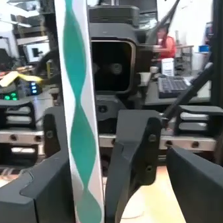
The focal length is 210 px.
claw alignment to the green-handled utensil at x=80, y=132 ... left: 19 mm, up: 25 mm
